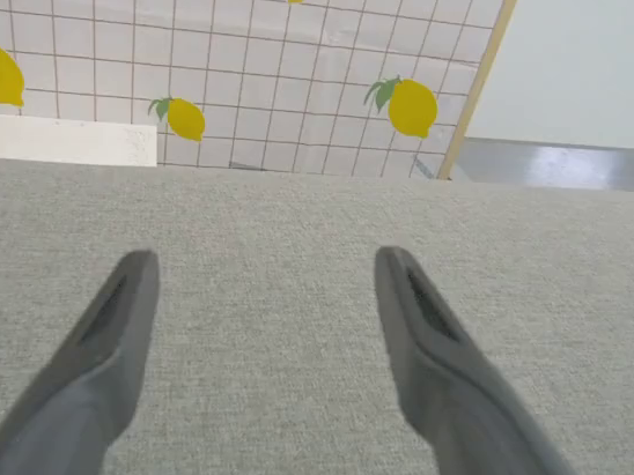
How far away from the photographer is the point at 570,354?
23.3 cm

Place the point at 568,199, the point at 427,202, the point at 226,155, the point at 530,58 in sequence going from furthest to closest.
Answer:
the point at 530,58 > the point at 226,155 > the point at 568,199 > the point at 427,202

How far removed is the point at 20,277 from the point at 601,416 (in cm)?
21.5

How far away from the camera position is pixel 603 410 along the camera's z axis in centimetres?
21.1

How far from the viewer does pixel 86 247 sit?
227 millimetres

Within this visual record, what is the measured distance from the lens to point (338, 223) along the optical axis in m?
0.28

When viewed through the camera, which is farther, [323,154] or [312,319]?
[323,154]

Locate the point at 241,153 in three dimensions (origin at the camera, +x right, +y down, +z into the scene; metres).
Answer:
(-0.115, -0.128, 0.848)

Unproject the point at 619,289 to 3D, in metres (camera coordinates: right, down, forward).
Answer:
(0.138, 0.024, 0.280)

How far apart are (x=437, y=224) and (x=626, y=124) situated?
112.0cm

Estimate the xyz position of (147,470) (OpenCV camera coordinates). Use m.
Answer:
(-0.047, 0.064, 0.153)

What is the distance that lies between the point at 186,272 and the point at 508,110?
3.413 ft

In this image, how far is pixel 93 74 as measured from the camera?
72.5cm

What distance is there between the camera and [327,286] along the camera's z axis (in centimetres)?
23.7

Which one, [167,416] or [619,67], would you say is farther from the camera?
[619,67]

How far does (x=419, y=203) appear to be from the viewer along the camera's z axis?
1.033ft

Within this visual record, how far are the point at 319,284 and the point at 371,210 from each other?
0.08 m

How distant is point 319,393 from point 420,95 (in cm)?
74.0

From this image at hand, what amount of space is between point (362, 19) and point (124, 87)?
13.18 inches

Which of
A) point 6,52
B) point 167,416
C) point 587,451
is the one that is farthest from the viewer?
point 6,52

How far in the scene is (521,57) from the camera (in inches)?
42.46

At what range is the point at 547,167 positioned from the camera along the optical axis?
1203mm

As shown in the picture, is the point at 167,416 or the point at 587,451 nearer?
the point at 167,416
